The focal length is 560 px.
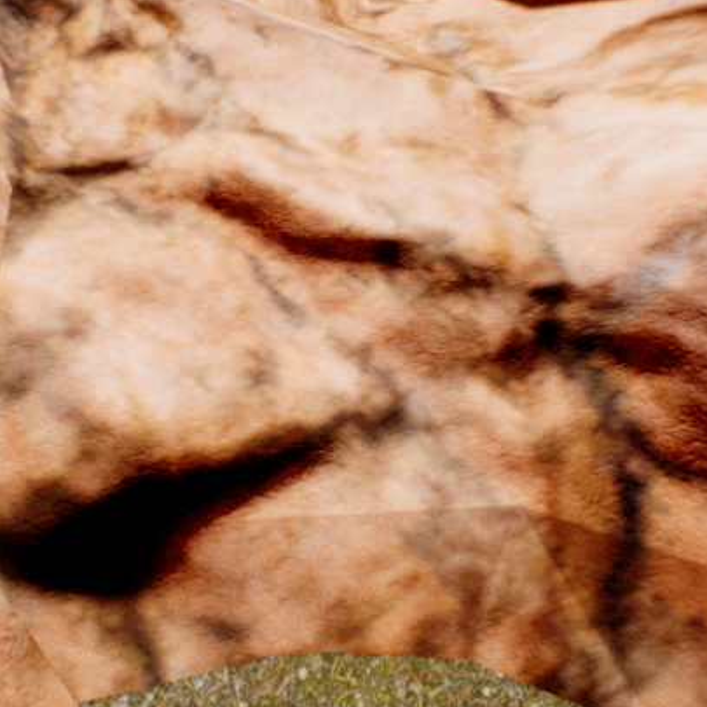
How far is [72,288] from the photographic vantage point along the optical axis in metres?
3.68

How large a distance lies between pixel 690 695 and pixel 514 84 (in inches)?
166

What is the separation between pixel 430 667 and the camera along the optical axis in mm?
3148

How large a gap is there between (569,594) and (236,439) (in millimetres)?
1944

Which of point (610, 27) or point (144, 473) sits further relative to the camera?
point (610, 27)

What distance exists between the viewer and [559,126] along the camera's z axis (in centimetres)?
407

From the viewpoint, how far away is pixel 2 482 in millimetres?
2920

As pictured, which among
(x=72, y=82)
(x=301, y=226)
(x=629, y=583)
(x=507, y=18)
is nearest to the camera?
(x=629, y=583)

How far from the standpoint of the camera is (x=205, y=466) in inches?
121

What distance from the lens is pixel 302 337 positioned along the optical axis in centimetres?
360

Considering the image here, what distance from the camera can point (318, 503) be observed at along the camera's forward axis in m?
3.01

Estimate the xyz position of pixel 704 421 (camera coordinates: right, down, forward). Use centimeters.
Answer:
(177, 32, 295)

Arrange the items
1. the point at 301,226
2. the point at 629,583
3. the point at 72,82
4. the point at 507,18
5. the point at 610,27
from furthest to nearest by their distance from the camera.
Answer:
the point at 507,18 > the point at 72,82 > the point at 610,27 > the point at 301,226 > the point at 629,583

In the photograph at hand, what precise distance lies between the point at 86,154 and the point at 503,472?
408 centimetres

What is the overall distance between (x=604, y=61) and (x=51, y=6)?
16.7 ft

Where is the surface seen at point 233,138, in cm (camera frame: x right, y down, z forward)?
(-99, -178, 438)

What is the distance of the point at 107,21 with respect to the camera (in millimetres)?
4873

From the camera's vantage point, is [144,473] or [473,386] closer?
[144,473]

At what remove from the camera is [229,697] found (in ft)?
9.82

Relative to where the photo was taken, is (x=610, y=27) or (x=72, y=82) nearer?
(x=610, y=27)

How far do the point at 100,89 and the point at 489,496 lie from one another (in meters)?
4.60

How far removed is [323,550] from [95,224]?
2.86 metres

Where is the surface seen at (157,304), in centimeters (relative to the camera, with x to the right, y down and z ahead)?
(-131, -34, 366)
